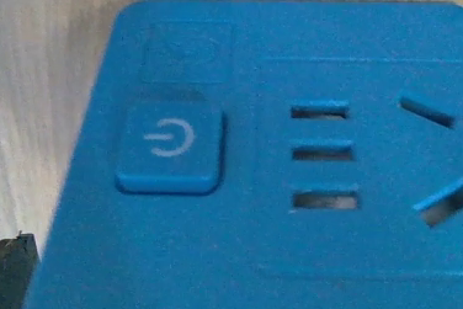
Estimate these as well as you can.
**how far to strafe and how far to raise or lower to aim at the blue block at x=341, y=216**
It needs 0.9 cm right and 3.4 cm up.

